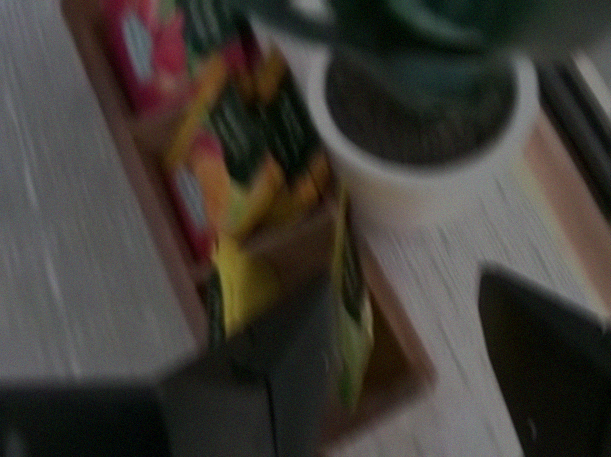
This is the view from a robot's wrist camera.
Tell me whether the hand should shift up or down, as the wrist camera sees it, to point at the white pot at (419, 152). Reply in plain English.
Move up in the image.
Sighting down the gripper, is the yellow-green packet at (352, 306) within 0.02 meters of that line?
No.
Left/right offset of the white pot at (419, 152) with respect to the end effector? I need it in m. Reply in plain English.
Close to 0.008 meters right.
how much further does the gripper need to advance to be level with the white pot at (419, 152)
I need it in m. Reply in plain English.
About 0.078 meters along the axis.
